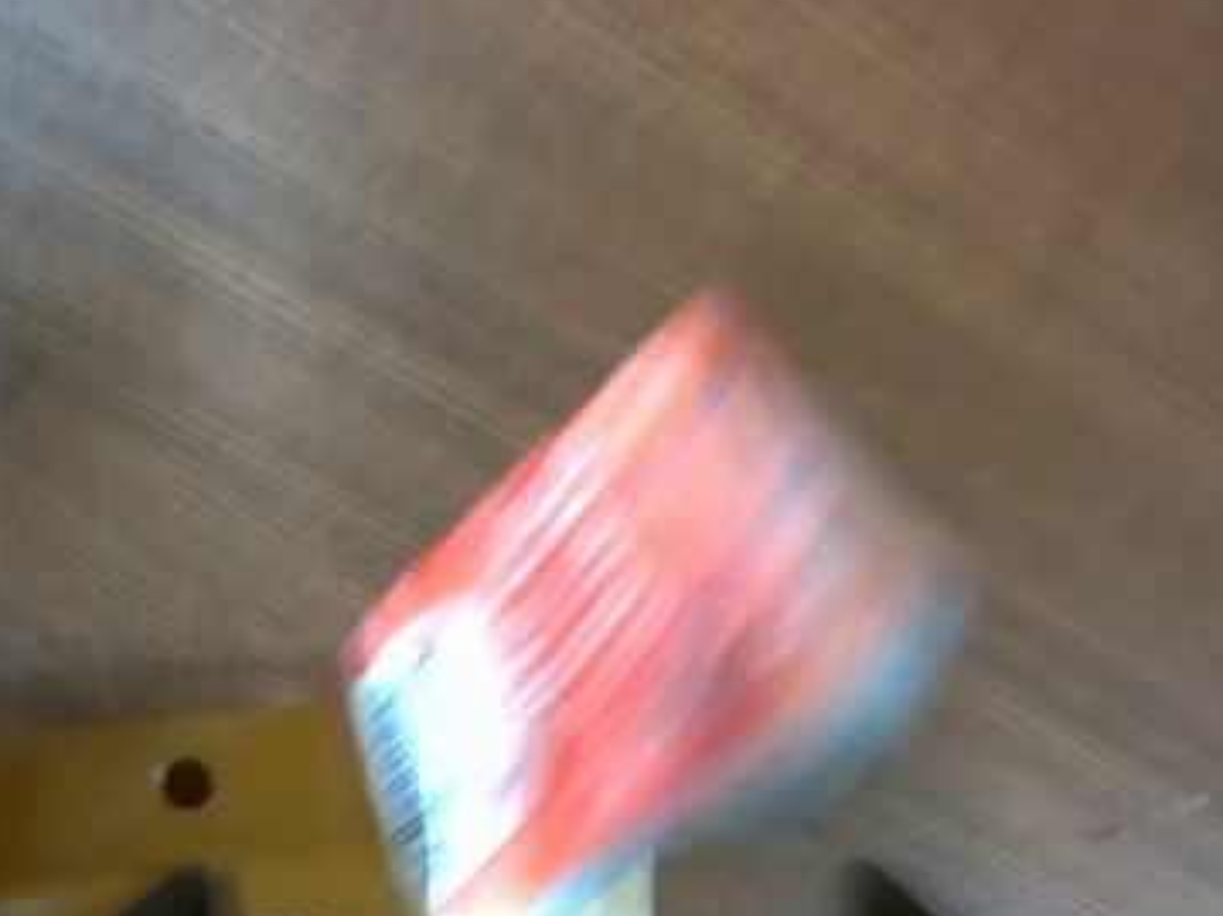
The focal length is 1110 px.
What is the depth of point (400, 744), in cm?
19.5
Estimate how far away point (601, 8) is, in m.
0.20
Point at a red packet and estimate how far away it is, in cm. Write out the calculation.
Position in the image: (645, 662)
Edges: (485, 497), (761, 807)
Size in the image = √((761 − 485)² + (807 − 497)²) = 415 px
True size ≈ 7.7 cm
Depth = focal length × true size ÷ size in the image = 1110 × 7.7 ÷ 415 = 20.6 cm
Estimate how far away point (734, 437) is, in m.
0.20
